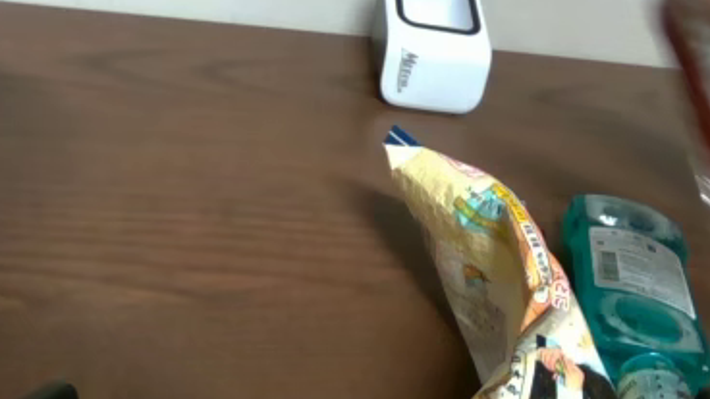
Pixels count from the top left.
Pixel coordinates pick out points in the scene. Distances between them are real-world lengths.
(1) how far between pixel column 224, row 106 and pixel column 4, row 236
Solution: 0.186 metres
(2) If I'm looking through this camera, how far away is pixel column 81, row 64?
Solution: 0.480 metres
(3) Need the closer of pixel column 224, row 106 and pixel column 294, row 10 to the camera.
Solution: Pixel column 224, row 106
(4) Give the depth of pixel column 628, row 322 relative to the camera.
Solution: 0.311 metres
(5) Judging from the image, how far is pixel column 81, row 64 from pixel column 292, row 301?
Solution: 0.279 metres
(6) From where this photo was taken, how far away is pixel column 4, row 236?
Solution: 0.326 metres
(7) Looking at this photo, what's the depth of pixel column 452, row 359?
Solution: 0.314 metres
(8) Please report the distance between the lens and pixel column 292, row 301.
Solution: 0.326 metres
